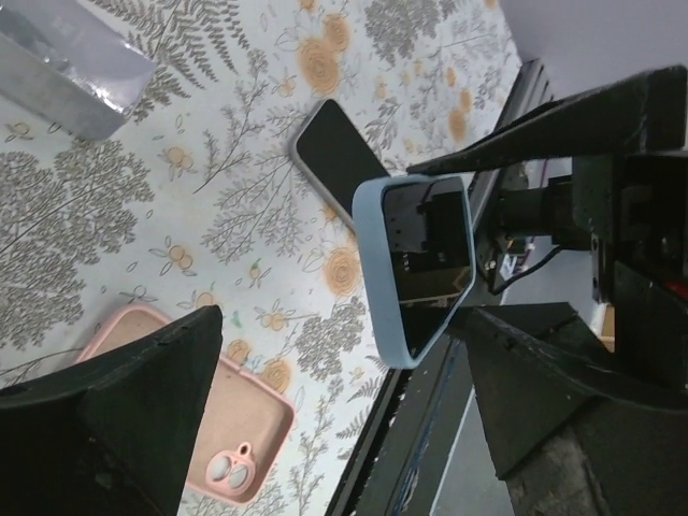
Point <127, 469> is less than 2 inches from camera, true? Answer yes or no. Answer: No
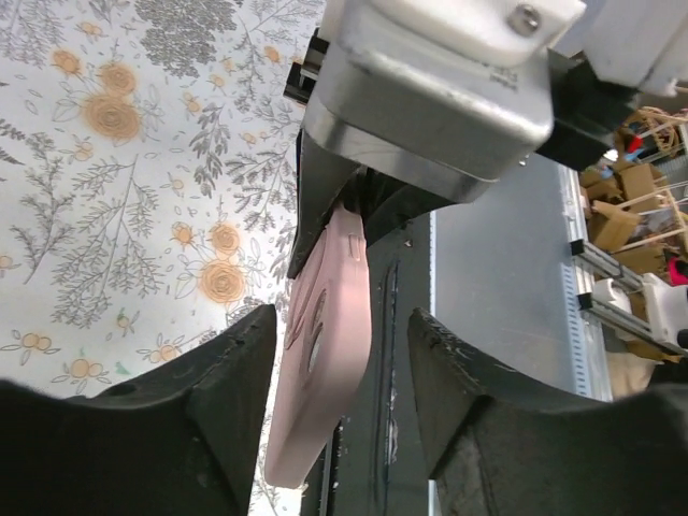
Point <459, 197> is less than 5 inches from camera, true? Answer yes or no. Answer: Yes
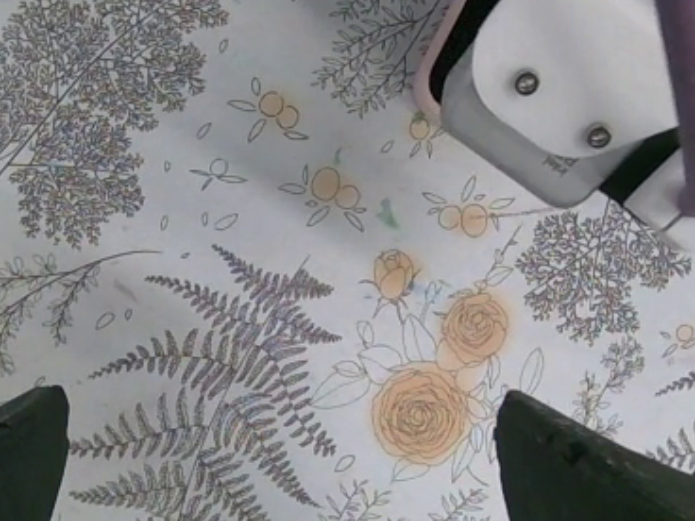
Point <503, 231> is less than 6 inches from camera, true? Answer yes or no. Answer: No
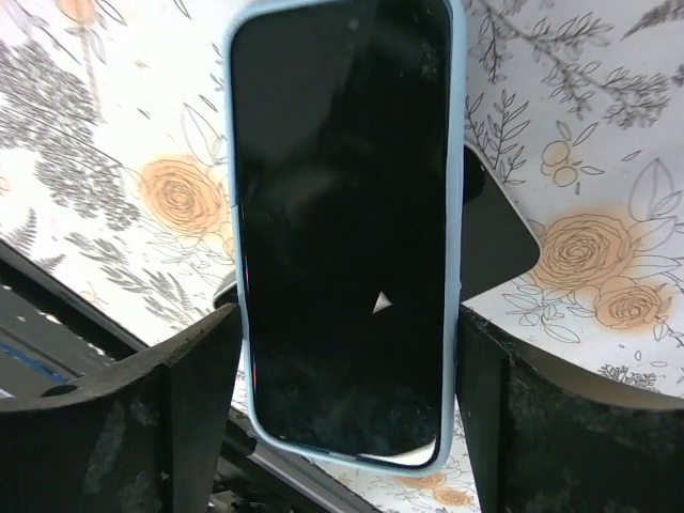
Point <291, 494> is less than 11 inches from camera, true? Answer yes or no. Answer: No
